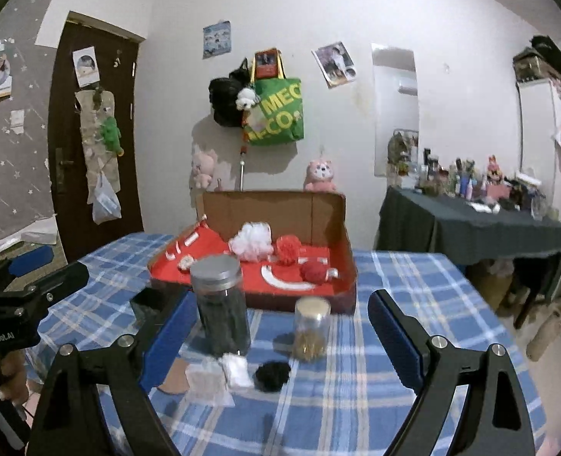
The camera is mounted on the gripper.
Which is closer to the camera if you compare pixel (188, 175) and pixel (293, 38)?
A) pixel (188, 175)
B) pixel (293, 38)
B) pixel (293, 38)
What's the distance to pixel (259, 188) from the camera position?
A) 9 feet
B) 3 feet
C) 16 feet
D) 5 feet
D) 5 feet
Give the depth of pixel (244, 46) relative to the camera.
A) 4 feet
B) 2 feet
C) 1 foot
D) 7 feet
A) 4 feet
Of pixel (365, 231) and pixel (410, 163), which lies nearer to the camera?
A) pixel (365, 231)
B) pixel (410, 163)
B) pixel (410, 163)
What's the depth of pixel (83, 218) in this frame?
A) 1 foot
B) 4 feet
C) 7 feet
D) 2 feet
B) 4 feet
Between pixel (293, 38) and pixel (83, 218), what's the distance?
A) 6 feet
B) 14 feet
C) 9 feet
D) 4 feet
A) 6 feet
